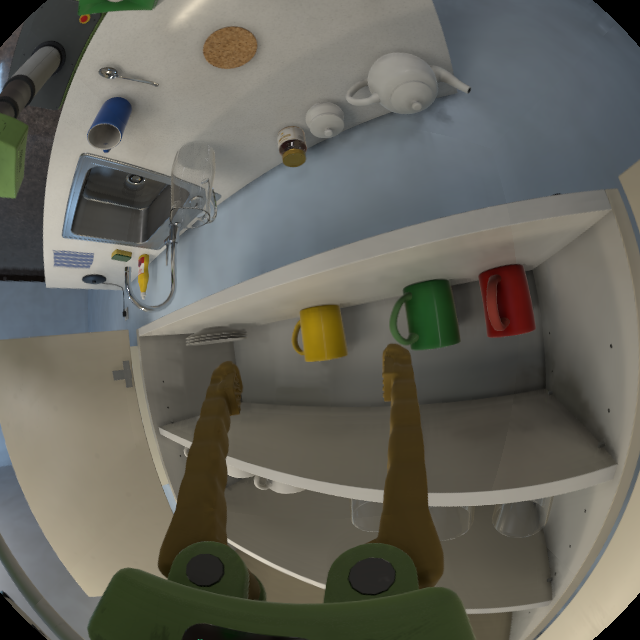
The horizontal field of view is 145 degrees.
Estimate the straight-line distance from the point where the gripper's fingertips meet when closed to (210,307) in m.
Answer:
0.20

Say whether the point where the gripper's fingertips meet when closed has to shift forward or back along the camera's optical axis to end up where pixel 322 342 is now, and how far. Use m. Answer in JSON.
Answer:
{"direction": "forward", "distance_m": 0.258}

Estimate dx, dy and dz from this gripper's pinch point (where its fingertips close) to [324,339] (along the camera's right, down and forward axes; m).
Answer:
(0.014, -0.001, 0.259)

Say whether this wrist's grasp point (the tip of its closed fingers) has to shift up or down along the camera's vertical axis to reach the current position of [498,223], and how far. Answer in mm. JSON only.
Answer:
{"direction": "up", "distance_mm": 105}

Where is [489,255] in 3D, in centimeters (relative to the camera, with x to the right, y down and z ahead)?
(18.1, -6.9, 22.3)

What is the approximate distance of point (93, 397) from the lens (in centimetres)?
37.6

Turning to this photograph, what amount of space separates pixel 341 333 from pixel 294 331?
0.10m

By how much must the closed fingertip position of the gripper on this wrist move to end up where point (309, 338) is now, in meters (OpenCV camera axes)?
(-0.012, -0.002, 0.268)

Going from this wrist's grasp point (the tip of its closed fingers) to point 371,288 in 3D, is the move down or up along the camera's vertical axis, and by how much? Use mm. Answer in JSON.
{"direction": "up", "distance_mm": 78}

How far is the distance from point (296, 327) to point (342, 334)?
10.0 centimetres

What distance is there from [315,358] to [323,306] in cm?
9.0

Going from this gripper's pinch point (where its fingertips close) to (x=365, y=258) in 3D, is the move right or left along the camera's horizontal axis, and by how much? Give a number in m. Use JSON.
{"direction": "right", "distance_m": 0.044}

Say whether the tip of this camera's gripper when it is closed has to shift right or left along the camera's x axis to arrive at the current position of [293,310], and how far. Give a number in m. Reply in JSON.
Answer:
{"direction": "left", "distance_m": 0.042}

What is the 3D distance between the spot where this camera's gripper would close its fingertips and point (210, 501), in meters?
0.12

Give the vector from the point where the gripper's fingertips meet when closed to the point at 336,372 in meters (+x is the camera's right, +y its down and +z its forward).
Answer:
(0.042, 0.081, 0.376)

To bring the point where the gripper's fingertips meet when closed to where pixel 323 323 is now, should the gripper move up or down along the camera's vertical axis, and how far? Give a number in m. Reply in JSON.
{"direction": "up", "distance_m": 0.028}

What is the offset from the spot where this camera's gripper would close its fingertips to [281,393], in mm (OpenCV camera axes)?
(-93, 156, 460)

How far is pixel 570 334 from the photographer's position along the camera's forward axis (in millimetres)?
214

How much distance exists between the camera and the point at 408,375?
0.411 feet

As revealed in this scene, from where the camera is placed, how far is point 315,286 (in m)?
0.28
